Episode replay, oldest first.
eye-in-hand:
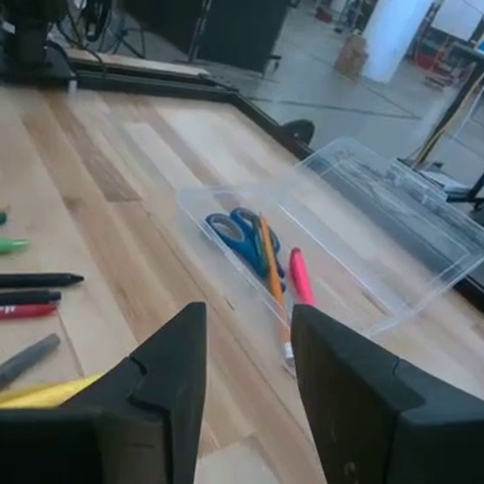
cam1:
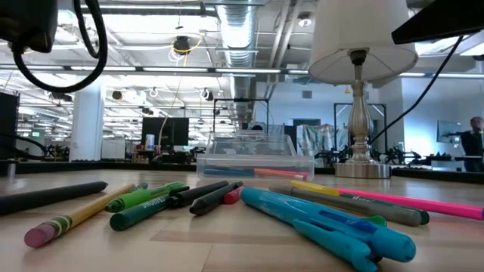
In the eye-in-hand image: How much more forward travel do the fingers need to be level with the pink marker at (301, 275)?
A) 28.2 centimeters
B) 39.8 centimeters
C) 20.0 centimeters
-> A) 28.2 centimeters
